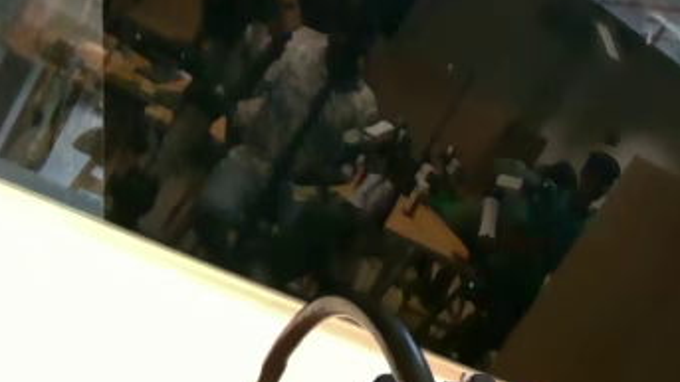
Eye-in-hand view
quick check: the spot at <96, 295> or the spot at <332, 72> closer to cam? the spot at <96, 295>
Which one is deeper in the image, the spot at <494, 76> or the spot at <123, 355>? the spot at <494, 76>
Estimate how far from the lens the spot at <643, 325> is. (Unit: cm) A rough figure will do. 115 cm
Please identify which of the spot at <38, 293> and the spot at <470, 129> is nearest the camera. the spot at <38, 293>
Estimate the true distance between the spot at <470, 129> and the spot at <643, 325>. (Unit: cm) A rough figure will do. 52 cm
